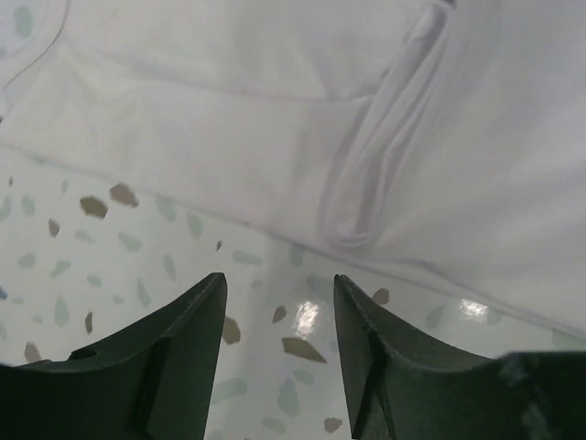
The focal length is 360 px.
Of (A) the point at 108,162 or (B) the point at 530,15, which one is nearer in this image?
(B) the point at 530,15

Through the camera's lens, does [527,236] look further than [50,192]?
No

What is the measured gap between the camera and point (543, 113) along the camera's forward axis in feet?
0.537

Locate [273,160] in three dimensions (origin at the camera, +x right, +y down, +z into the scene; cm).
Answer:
(-1.4, -3.3, 19.2)

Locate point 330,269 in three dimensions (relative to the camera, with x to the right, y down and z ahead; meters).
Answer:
(0.017, 0.025, 0.191)

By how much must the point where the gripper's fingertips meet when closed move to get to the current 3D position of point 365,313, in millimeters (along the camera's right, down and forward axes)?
(27, 1, -49)

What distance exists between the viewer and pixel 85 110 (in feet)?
0.698

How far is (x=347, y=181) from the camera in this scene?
0.607 feet

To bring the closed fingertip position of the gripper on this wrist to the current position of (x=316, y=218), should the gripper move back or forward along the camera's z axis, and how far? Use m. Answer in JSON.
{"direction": "forward", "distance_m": 0.042}

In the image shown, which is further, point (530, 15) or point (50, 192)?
point (50, 192)

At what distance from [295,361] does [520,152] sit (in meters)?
0.157

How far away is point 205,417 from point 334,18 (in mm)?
183

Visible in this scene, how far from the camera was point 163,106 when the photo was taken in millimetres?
202

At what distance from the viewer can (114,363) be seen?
0.204ft

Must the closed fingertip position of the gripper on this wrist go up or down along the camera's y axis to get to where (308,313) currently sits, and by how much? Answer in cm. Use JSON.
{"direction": "down", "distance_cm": 2.5}

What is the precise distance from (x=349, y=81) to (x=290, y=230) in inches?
3.24

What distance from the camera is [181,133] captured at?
201 mm

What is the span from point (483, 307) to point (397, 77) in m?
0.122

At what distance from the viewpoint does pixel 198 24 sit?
0.631ft

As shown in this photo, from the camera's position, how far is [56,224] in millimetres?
225

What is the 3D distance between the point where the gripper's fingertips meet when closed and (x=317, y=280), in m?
0.049

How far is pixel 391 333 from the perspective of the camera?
0.086 meters

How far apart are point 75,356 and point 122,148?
0.167 meters

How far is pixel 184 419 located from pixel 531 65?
0.198 metres

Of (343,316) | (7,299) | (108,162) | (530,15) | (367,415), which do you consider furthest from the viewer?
(7,299)

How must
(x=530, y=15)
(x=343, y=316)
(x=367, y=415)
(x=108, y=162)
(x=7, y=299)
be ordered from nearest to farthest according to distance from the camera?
(x=367, y=415), (x=343, y=316), (x=530, y=15), (x=108, y=162), (x=7, y=299)

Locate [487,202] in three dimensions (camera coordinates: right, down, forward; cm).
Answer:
(9.2, -1.0, 17.2)
